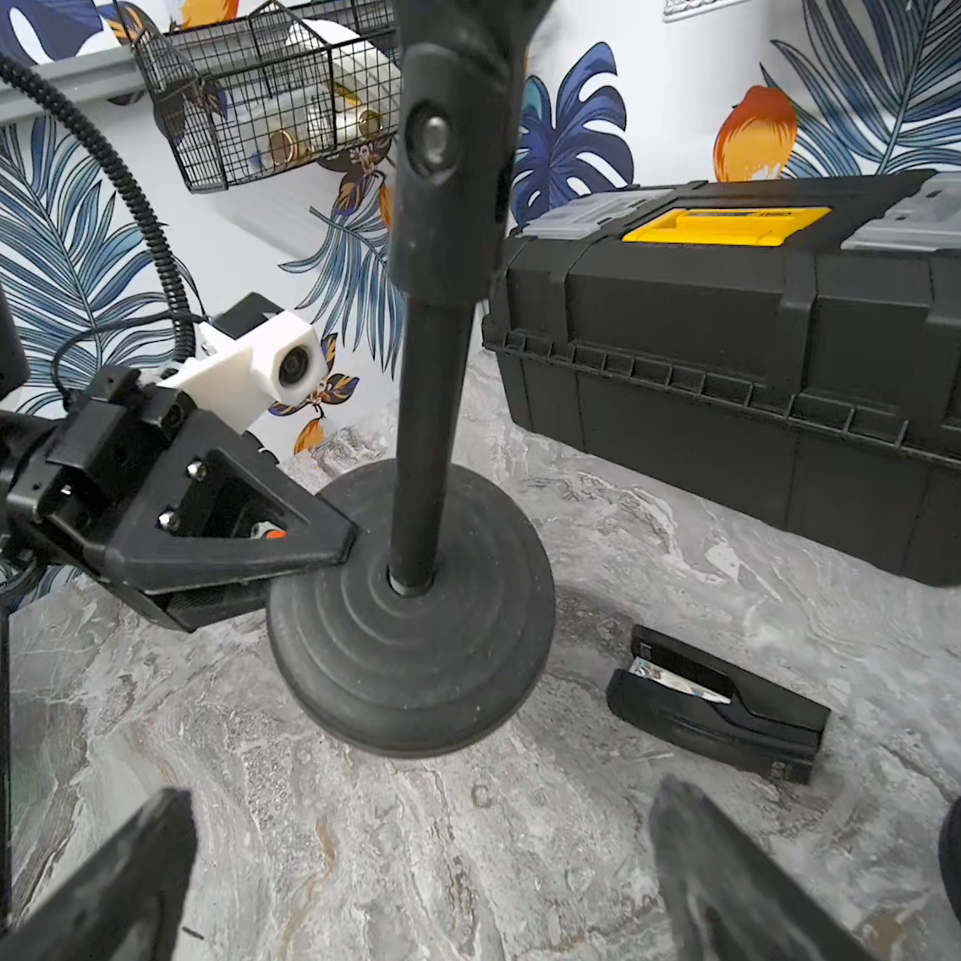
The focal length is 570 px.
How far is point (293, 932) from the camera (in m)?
0.29
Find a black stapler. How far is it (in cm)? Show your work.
Location: (719, 717)
Opposite edges: (698, 754), (737, 666)
Size in the image = sqrt((737 - 698)^2 + (754 - 666)^2) = 96 px
Actual size: about 4.9 cm
Depth = focal length * actual size / size in the image = 570 * 4.9 / 96 = 29.1 cm
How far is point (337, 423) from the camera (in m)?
0.82
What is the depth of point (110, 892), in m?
0.07
